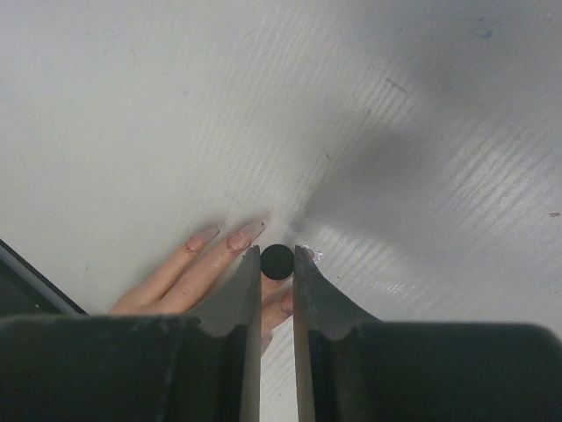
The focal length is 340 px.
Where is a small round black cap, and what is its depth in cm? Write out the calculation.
Location: (277, 258)
Endpoints: (277, 243), (277, 280)
Size in pixels = 280 − 243 = 37 px
Real size ≈ 1.6 cm
Distance from the camera = focal length × real size / size in pixels = 340 × 1.6 / 37 = 14.7 cm
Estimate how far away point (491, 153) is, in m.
0.141
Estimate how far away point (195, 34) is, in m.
0.172
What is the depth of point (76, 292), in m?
0.277
